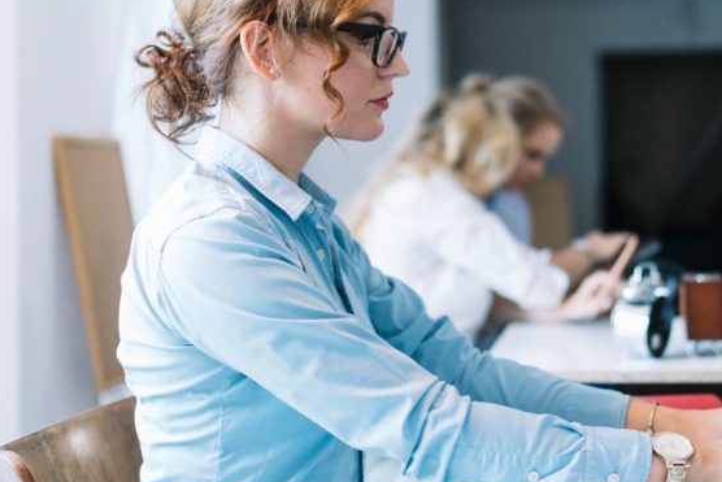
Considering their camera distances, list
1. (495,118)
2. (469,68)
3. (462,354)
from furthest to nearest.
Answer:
(469,68)
(495,118)
(462,354)

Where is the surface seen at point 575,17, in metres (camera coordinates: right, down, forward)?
(1.47, -1.54, 7.86)

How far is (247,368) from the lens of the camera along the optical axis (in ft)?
3.88

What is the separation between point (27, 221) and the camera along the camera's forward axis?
2.60m

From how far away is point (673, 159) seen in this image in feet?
27.1

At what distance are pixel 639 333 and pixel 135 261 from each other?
1.53 meters

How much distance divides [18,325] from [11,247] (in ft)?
0.54

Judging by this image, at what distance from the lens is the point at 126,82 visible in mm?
3217

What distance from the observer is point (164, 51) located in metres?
1.43

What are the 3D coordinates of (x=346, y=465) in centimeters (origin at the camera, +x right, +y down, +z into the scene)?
(-2, 25, 131)

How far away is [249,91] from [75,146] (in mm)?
1584

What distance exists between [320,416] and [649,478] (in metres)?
0.33

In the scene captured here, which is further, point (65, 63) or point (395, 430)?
point (65, 63)

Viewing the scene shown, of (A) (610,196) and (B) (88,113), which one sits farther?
(A) (610,196)

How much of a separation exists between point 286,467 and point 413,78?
4927 millimetres

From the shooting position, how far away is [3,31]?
8.31 feet

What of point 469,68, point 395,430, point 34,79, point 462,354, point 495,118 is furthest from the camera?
point 469,68

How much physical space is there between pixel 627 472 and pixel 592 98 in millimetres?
6924

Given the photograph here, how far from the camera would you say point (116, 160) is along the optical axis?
3105 mm

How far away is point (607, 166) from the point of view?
828 cm

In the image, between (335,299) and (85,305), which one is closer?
(335,299)

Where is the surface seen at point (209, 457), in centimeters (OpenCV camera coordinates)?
(-16, 23, 126)

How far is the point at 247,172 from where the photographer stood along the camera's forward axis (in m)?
1.32
